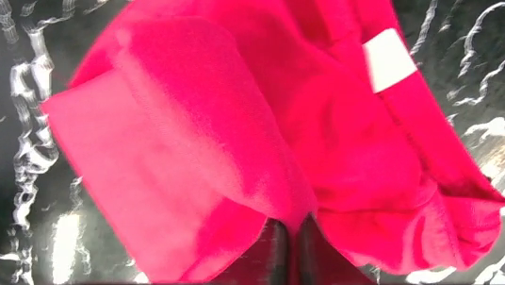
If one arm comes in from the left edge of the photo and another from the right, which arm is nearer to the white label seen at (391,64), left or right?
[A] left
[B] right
B
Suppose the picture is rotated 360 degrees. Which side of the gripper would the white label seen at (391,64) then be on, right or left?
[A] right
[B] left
A
